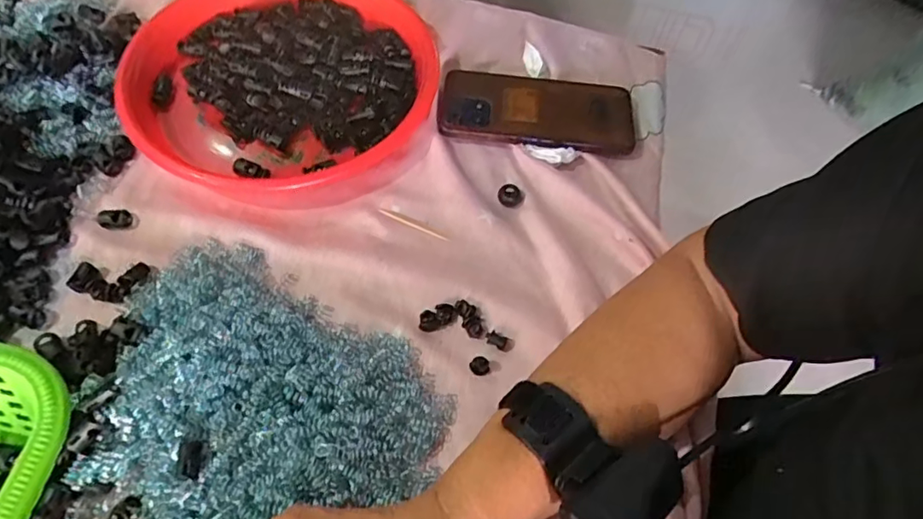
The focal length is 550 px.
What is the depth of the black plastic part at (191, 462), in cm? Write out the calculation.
Edge pixels: (191, 439), (191, 479)
True size across the view ≈ 2.2 cm
Size in pixels = 479 − 439 = 40 px
Depth = focal length × true size ÷ size in pixels = 550 × 2.2 ÷ 40 = 30.2 cm
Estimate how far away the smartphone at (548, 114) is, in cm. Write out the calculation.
Edge pixels: (437, 101), (634, 124)
True size across the view ≈ 17.2 cm
Size in pixels = √((634 − 437)² + (124 − 101)²) = 198 px
Depth = focal length × true size ÷ size in pixels = 550 × 17.2 ÷ 198 = 47.8 cm
